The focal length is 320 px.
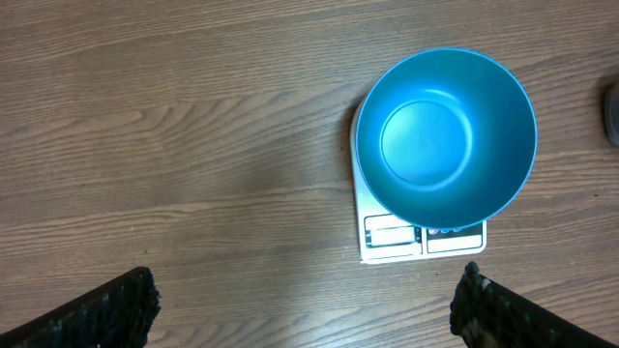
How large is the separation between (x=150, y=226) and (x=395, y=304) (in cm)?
32.7

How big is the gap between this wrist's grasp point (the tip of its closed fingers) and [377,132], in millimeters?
277

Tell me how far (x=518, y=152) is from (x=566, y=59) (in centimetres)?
18.6

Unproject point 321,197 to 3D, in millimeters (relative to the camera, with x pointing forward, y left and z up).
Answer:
(393, -13, -28)

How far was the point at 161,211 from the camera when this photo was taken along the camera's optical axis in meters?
0.396

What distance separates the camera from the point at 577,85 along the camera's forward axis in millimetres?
384

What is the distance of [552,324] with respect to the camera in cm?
6.2

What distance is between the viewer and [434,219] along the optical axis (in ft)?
1.013

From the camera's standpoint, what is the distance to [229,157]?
392 millimetres

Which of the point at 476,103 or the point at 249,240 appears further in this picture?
the point at 249,240

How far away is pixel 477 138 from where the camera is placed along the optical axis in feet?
1.134

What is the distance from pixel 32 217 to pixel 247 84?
0.323m

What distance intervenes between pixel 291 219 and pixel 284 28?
23.7 centimetres

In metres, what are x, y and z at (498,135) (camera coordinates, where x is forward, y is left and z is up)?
(0.324, -0.195, 0.041)

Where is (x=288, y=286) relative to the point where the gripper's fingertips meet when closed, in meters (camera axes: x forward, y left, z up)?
(0.305, 0.027, -0.109)

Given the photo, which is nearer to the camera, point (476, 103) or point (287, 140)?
point (476, 103)

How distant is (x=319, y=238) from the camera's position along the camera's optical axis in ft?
1.300

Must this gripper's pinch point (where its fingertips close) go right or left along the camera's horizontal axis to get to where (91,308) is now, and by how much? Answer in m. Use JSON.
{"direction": "left", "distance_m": 0.047}

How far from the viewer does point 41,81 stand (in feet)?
1.278

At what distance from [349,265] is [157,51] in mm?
359

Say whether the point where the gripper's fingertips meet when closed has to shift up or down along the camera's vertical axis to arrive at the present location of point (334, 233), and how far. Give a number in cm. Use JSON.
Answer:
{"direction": "down", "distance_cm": 4.0}

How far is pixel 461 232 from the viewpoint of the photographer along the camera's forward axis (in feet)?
1.238

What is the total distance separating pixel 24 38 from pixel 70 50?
0.189 feet

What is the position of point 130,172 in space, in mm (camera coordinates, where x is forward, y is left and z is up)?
(393, 228, 3)
